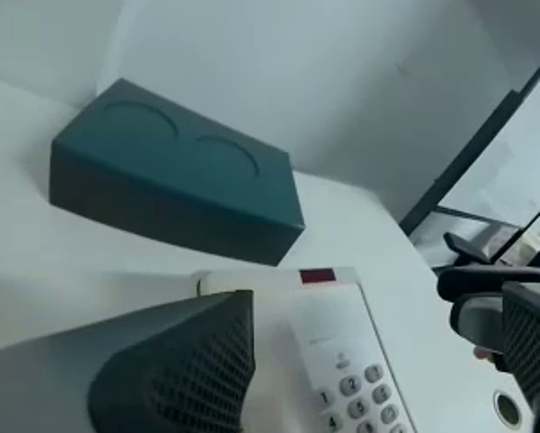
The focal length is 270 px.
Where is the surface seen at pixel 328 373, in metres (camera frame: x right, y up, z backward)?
(0.044, -0.146, -0.241)

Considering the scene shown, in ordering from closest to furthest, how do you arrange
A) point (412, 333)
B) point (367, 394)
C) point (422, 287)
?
point (367, 394) → point (412, 333) → point (422, 287)

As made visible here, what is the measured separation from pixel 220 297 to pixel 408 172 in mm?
944

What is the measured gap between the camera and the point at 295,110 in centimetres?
60.4

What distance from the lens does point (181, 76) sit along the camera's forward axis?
0.495m

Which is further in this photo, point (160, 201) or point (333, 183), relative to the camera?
point (333, 183)

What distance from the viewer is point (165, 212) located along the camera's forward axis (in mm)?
254

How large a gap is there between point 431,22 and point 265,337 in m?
0.716

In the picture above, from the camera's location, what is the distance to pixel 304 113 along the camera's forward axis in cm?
61.6

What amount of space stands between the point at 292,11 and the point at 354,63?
190mm

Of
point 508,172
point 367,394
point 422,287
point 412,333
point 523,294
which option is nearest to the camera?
point 523,294

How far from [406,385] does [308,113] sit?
568 mm

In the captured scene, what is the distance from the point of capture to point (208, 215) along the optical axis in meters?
0.261

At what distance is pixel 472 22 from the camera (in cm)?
45.8

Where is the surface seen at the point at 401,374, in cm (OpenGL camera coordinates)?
(12.9, -18.3, -26.5)

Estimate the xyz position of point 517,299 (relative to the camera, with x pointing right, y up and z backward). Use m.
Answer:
(0.067, -0.029, -0.056)

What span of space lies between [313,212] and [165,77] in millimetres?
370

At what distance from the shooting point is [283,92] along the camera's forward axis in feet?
1.850

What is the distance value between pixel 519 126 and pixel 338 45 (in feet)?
1.502

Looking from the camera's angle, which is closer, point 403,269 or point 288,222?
point 288,222

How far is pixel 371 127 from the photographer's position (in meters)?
0.682

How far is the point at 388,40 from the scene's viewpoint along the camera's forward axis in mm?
496

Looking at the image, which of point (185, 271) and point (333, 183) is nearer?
point (185, 271)
